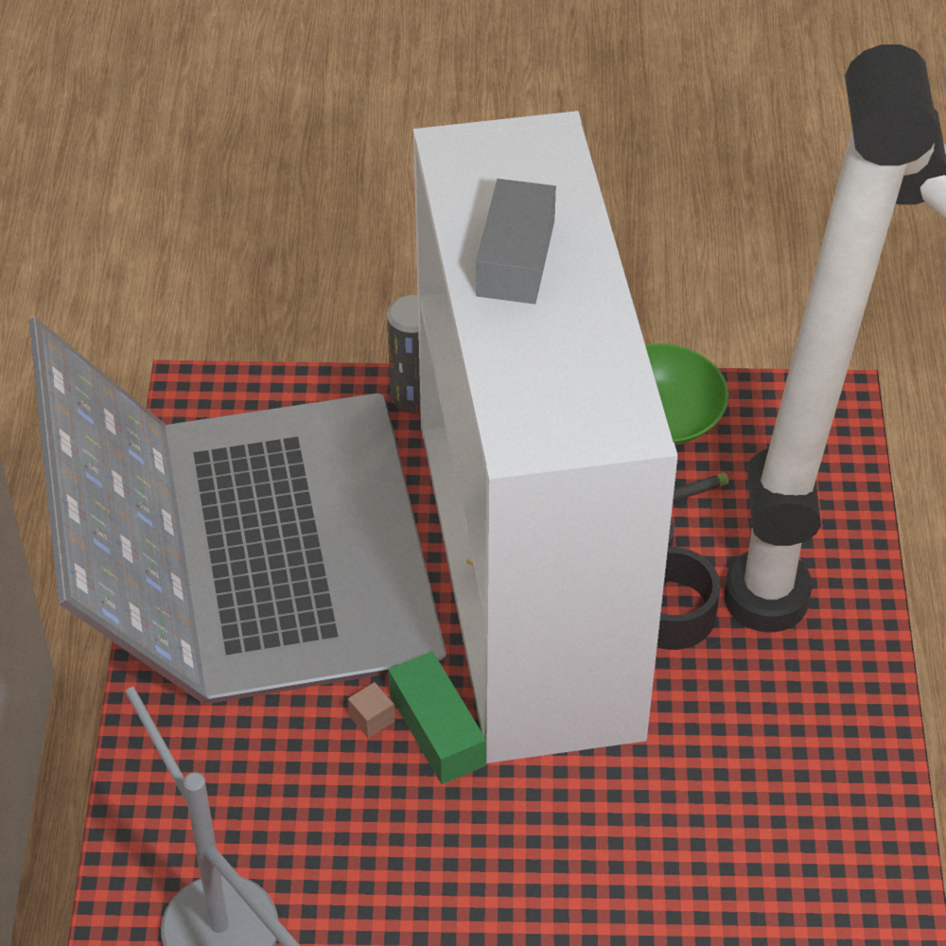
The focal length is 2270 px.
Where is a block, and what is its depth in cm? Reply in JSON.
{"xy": [437, 717], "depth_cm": 212.8}
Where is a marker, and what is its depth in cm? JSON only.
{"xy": [700, 486], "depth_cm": 234.9}
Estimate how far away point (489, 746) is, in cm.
212.7
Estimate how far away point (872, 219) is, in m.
1.83
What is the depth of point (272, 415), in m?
2.41
